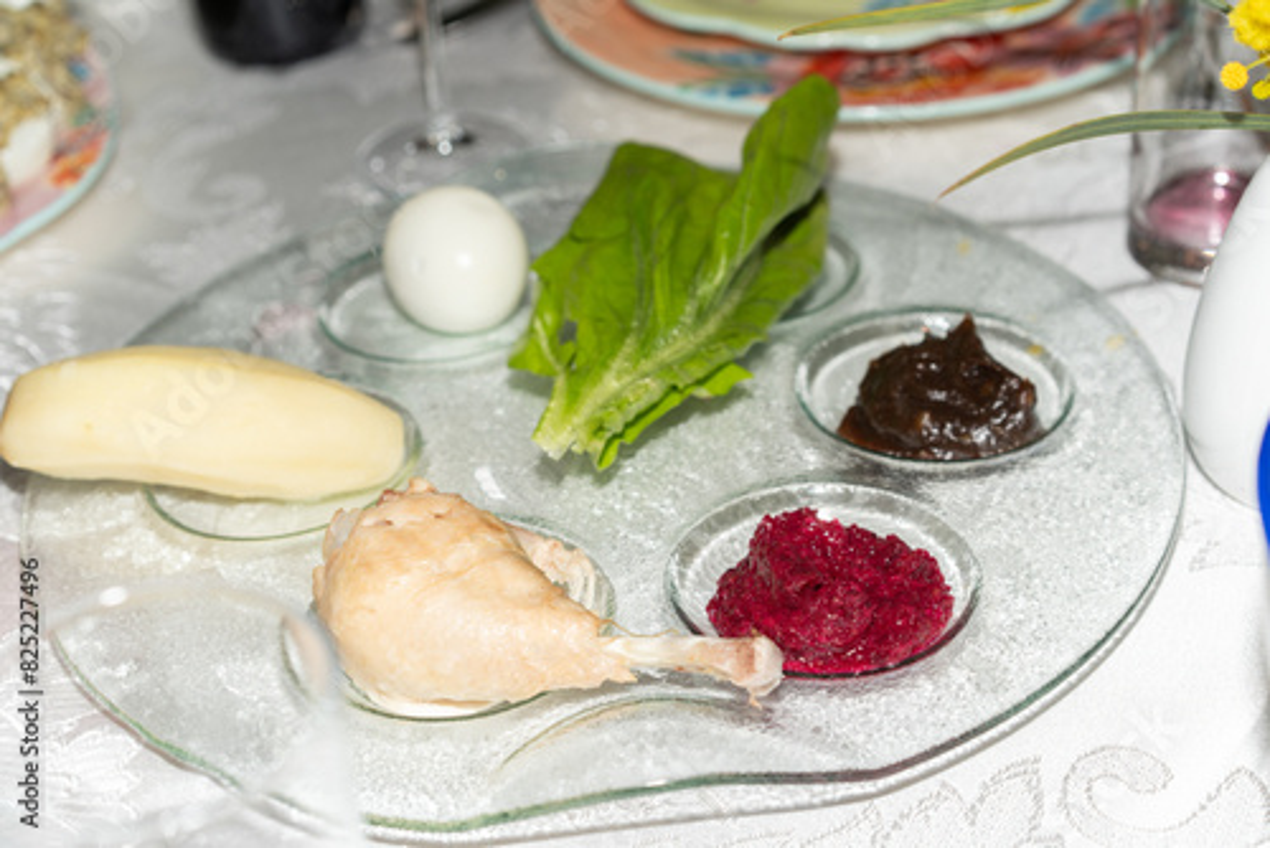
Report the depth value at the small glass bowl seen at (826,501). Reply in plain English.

About 0.670 m from the camera.

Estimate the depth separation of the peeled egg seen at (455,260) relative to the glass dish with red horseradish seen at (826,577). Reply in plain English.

It's 0.120 m deeper.

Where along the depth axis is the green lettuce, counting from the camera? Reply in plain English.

Somewhere near 0.738 m.

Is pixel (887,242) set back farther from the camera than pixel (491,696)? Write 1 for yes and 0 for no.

1

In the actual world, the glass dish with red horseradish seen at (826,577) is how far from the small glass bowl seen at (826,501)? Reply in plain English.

Approximately 0.052 m.

